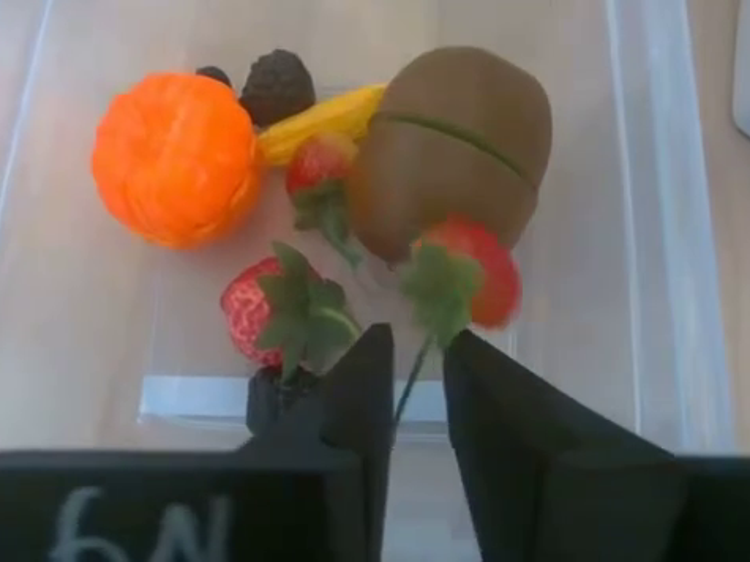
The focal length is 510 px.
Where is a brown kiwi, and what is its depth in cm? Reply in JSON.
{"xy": [453, 157], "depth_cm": 12.4}
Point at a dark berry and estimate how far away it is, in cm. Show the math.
Pixel: (278, 93)
Edges: (262, 58), (287, 115)
Apparent span = sqrt((287 - 262)^2 + (115 - 58)^2) = 62 px
True span: about 2.0 cm
Depth = focal length * true span / apparent span = 510 * 2.0 / 62 = 16.5 cm
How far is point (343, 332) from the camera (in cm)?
13.9
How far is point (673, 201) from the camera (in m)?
0.163
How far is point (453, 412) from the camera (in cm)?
9.8
